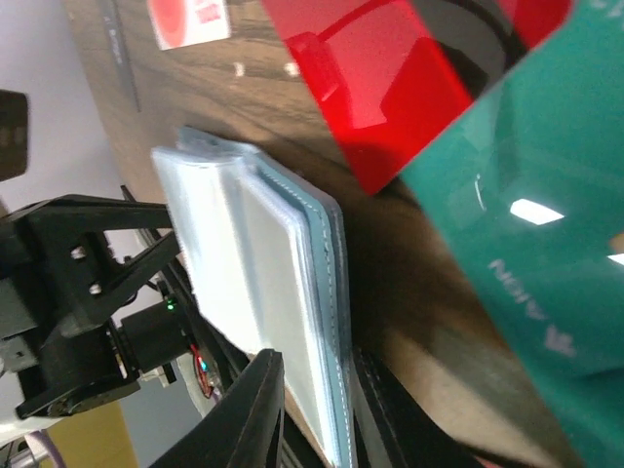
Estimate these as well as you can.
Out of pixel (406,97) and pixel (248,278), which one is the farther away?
pixel (248,278)
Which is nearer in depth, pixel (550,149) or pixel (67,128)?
pixel (550,149)
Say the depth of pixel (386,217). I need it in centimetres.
9
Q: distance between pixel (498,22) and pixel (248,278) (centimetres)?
11
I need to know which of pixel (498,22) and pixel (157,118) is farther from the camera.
pixel (157,118)
